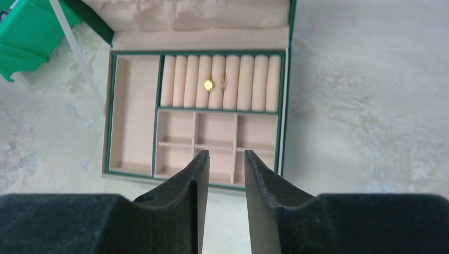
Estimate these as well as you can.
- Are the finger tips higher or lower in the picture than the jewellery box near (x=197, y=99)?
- Lower.
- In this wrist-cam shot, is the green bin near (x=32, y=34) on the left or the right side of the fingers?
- Left.
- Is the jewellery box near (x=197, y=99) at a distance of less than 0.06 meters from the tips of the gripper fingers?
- No.
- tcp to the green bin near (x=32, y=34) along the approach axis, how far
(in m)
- ~0.240 meters.
